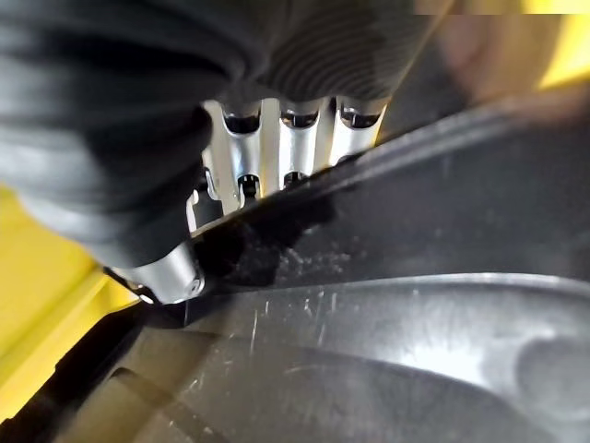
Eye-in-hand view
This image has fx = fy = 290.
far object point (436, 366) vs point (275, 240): Point (275, 240).
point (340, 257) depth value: 100mm.
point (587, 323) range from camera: 72mm.
